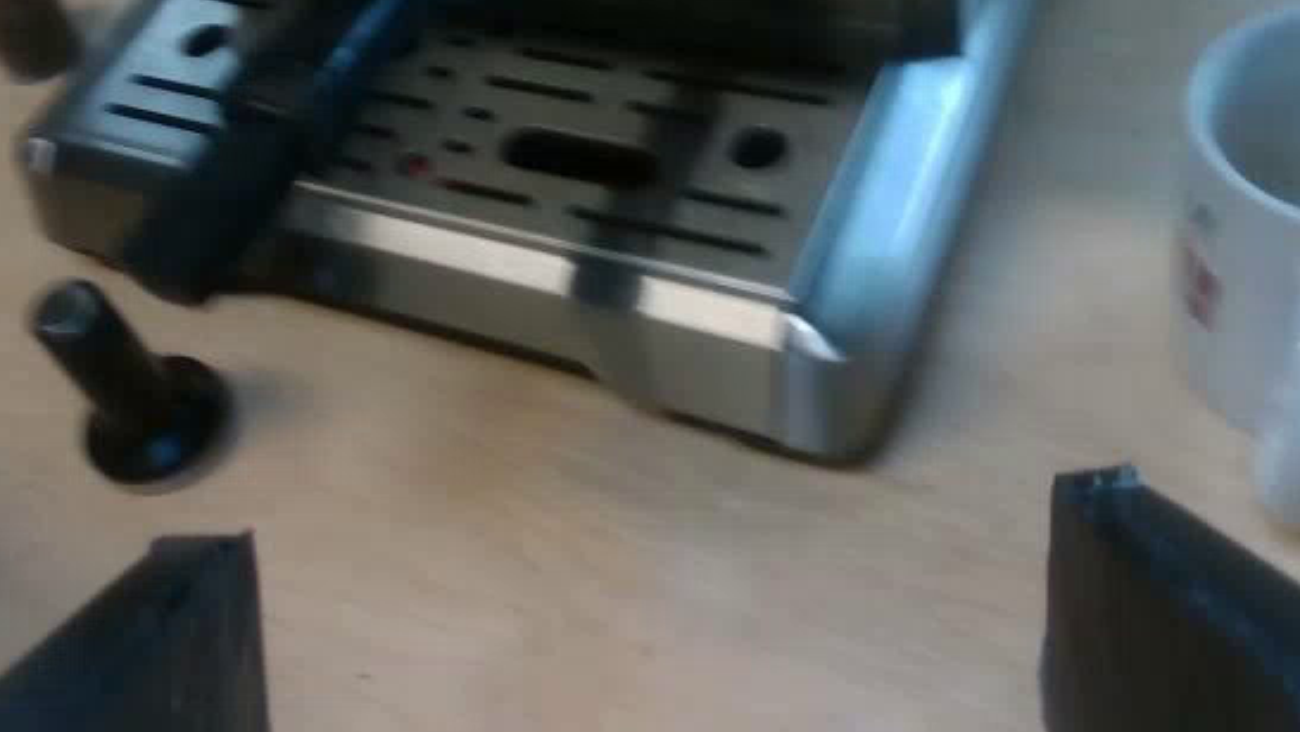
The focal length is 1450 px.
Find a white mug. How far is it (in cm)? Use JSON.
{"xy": [1272, 103], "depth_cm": 41.8}
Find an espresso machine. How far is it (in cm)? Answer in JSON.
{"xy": [585, 24], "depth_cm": 51.1}
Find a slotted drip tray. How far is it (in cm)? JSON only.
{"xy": [559, 139], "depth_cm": 48.0}
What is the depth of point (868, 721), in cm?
39.3
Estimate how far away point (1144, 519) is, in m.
0.101
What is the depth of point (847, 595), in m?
0.417
